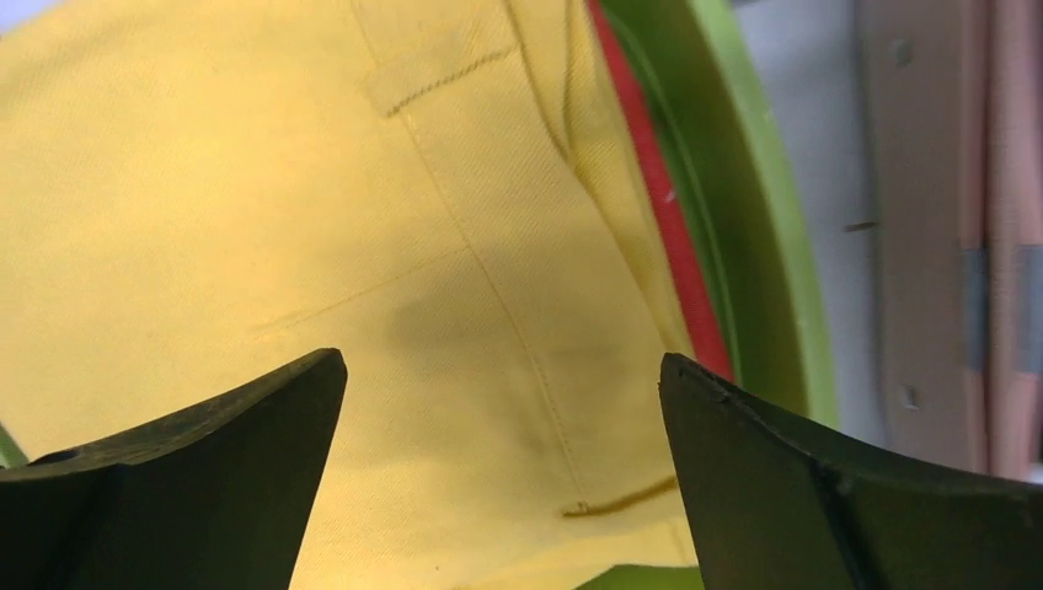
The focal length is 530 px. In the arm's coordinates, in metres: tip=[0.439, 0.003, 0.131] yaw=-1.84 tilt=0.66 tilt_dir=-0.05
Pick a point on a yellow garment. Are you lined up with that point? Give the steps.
Yellow garment: pixel (309, 175)
Going straight down, the gripper lands at: (516, 336)
Offset right in the image ≈ -0.063 m
Offset up in the image ≈ 0.051 m
Image right, in the arm's axes = (cos(yaw), sin(yaw)) = (cos(-1.84), sin(-1.84)) = (-0.266, -0.964)
Image up, in the arm's axes = (-sin(yaw), cos(yaw)) = (0.964, -0.266)
Move = offset right × image right + offset up × image up = -0.063 × (-0.266, -0.964) + 0.051 × (0.964, -0.266) = (0.066, 0.047) m
Goal = tip + move = (0.439, 0.003) + (0.066, 0.047) = (0.505, 0.050) m
Length of the move = √(0.066² + 0.047²) = 0.081 m
Lined up (within 0.02 m)? 0.081 ≥ 0.02, so no
